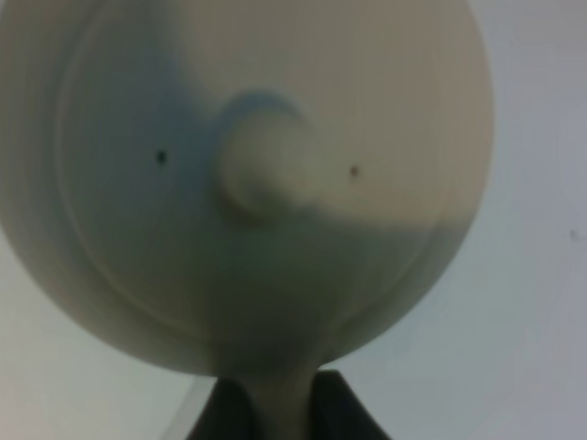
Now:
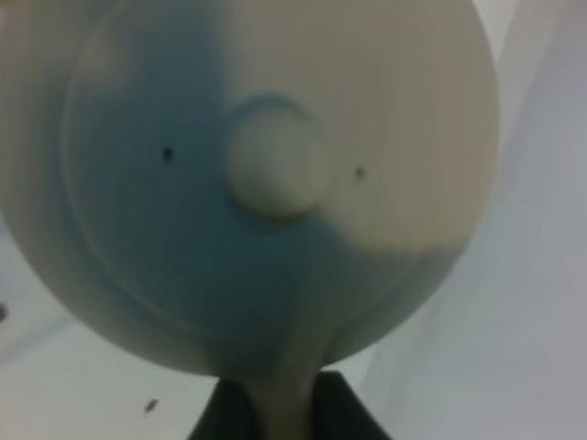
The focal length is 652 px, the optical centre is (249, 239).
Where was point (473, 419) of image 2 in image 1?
hidden
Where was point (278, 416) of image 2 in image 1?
moved
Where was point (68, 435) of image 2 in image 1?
out of view
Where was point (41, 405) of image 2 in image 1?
out of view
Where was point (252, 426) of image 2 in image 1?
on the gripper
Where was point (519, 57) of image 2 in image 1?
out of view
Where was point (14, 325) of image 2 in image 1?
out of view
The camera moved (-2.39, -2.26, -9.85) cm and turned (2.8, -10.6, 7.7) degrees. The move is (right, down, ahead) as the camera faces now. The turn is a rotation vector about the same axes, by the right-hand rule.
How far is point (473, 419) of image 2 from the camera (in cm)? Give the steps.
Same point in image 1: hidden, so can't triangulate
Estimated depth ~ 42.8 cm
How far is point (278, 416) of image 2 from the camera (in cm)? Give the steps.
Same point in image 1: it moved, so can't triangulate
Estimated depth ~ 10.6 cm
